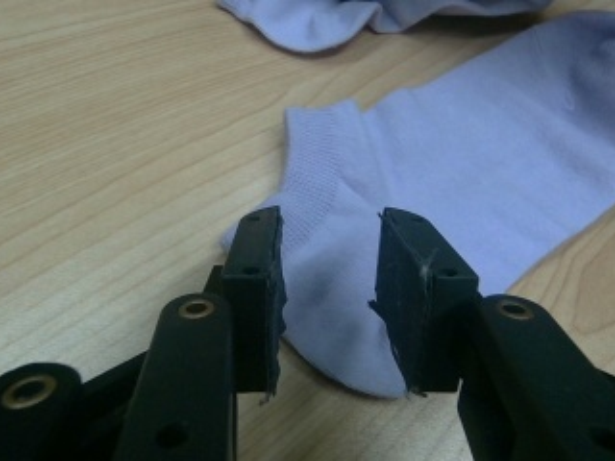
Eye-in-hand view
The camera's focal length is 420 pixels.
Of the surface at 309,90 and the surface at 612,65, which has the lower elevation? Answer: the surface at 309,90
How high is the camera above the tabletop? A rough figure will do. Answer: 112 millimetres
